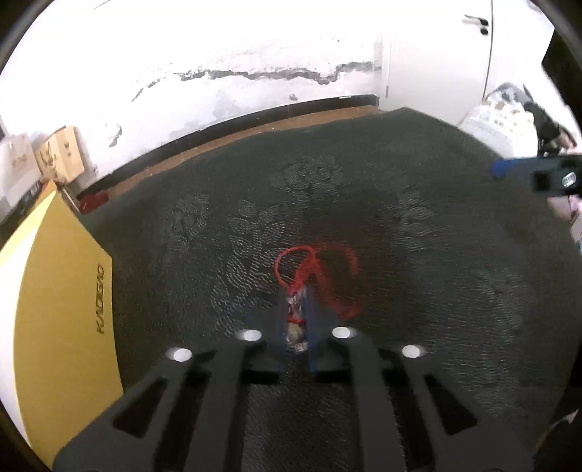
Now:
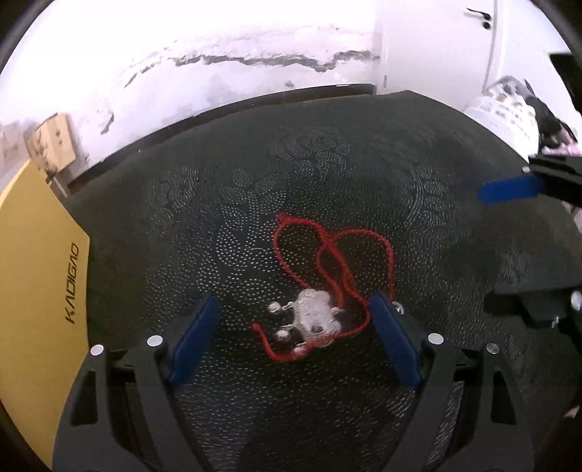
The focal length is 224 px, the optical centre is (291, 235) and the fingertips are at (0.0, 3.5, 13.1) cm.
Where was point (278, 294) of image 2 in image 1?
[278, 311]
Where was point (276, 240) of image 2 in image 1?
[276, 266]
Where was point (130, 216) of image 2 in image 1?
[147, 241]
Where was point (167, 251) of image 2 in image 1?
[182, 274]
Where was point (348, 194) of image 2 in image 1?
[340, 224]
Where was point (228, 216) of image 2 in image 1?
[235, 244]
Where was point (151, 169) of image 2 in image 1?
[164, 195]
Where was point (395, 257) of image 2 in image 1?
[377, 282]
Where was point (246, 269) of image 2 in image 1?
[251, 291]
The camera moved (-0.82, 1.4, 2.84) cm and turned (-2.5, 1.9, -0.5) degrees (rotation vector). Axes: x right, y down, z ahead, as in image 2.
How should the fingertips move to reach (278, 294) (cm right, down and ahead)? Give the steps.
In image 1: (278, 311)
Lens distortion: small
Corrected for the turn = (278, 311) rotated by (2.5, -1.9, 0.5) degrees = (270, 300)
Parallax in x = 270 - 278 = -8 px, too small to triangulate
Depth ≈ 12.6 cm
Right of the camera = (x - centre x) * depth / focal length = (278 - 291) * 12.6 / 224 = -0.7 cm
Down from the camera = (y - centre y) * depth / focal length = (294 - 235) * 12.6 / 224 = 3.3 cm
From the fingertips = (right, down, depth) - fingertips = (-0.7, 3.3, 12.6) - (0.0, 3.5, 13.1) = (-0.7, -0.2, -0.5) cm
Would the fingertips close on that exact spot? yes
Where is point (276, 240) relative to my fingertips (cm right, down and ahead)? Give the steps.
In image 1: (276, 266)
Lens distortion: small
Corrected for the turn = (276, 266) rotated by (2.5, -1.9, 0.5) degrees = (268, 256)
Parallax in y = 256 - 240 = 16 px
Pixels from centre = 256 - 235 = 21 px
Depth = (focal length * move down - pixels from centre * move ahead) / parallax = (224 * 1.4 - 21 * 2.84) / 16 = (313.6 - 59.64) / 16 = 253.96 / 16 = 15.9 cm
Right of the camera = (x - centre x) * depth / focal length = (276 - 291) * 15.9 / 224 = -1.1 cm
Down from the camera = (y - centre y) * depth / focal length = (240 - 235) * 15.9 / 224 = 0.4 cm
From the fingertips = (right, down, depth) - fingertips = (-1.1, 0.4, 15.9) - (0.0, 3.5, 13.1) = (-1.1, -3.1, 2.8) cm
Would the fingertips close on that exact spot? no
